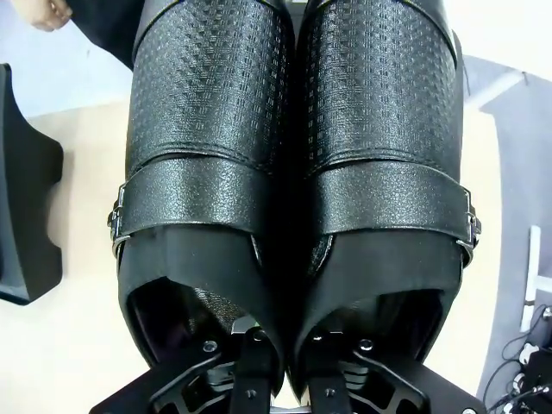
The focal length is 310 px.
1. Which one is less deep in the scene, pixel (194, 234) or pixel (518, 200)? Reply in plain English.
That's pixel (194, 234).
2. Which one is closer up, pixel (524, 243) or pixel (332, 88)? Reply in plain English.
Pixel (332, 88), it seems.
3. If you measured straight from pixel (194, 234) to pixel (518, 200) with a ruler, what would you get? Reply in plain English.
It comes to 1436 mm.
